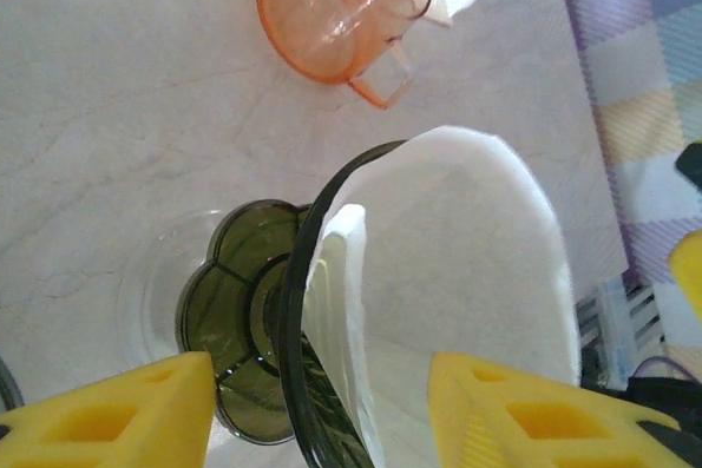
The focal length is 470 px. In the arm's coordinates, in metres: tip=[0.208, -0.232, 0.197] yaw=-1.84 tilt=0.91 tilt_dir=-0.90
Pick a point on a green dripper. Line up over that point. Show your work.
Green dripper: pixel (230, 318)
Going straight down, the gripper lands at: (296, 373)
Gap right in the picture: about 0.020 m (measured parallel to the ground, though from here the point appears left of the landing spot)
Gap up in the picture: about 0.011 m
Picture right, in the arm's axes = (cos(yaw), sin(yaw)) = (cos(-1.84), sin(-1.84)) = (-0.266, -0.964)
Picture up, in the arm's axes = (-sin(yaw), cos(yaw)) = (0.964, -0.266)
Move = gap right * picture right + gap up * picture up = 0.020 * (-0.266, -0.964) + 0.011 * (0.964, -0.266) = (0.005, -0.022) m
New position = tip + move = (0.208, -0.232) + (0.005, -0.022) = (0.213, -0.254) m
Length of the move = sqrt(0.005^2 + (-0.022)^2) = 0.023 m
Already lined up (within 0.02 m)? 0.023 >= 0.02, so no
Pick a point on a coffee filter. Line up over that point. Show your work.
Coffee filter: pixel (454, 259)
Going straight down, the gripper lands at: (296, 373)
Gap right in the picture: about 0.068 m
Gap up in the picture: about 0.029 m
Picture right, in the arm's axes = (cos(yaw), sin(yaw)) = (cos(-1.84), sin(-1.84)) = (-0.266, -0.964)
Picture up, in the arm's axes = (-sin(yaw), cos(yaw)) = (0.964, -0.266)
Move = gap right * picture right + gap up * picture up = 0.068 * (-0.266, -0.964) + 0.029 * (0.964, -0.266) = (0.010, -0.073) m
New position = tip + move = (0.208, -0.232) + (0.010, -0.073) = (0.218, -0.305) m
Length of the move = sqrt(0.010^2 + (-0.073)^2) = 0.074 m
Already lined up (within 0.02 m)? 0.074 >= 0.02, so no
